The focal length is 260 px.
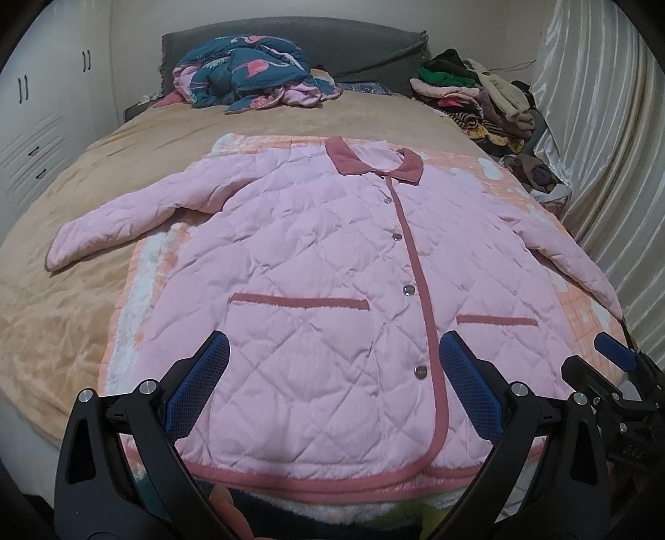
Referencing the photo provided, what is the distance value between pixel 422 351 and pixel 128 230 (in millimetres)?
464

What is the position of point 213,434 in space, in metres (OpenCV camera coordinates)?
(-0.099, 0.142, 0.162)

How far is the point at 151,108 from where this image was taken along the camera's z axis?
1198 millimetres

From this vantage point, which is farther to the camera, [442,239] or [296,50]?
[296,50]

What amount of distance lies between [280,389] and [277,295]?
101 millimetres

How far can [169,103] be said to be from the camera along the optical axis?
121.7 centimetres

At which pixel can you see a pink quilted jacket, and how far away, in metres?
(316, 266), 0.302 metres

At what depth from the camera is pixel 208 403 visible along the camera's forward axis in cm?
18.0

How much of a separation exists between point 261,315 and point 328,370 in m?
0.085

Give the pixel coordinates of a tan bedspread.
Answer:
(62, 299)

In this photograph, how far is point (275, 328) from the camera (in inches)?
9.20

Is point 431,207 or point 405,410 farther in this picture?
point 431,207

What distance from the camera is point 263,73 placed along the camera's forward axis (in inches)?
35.80

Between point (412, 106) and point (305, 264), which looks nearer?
point (305, 264)

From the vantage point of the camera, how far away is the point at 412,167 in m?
0.532

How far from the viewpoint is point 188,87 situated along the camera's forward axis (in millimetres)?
1066

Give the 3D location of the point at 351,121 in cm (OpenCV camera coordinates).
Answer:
(7.7, -55.5, 88.4)

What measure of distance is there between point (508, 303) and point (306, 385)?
282 mm

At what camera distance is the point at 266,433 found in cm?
16.8
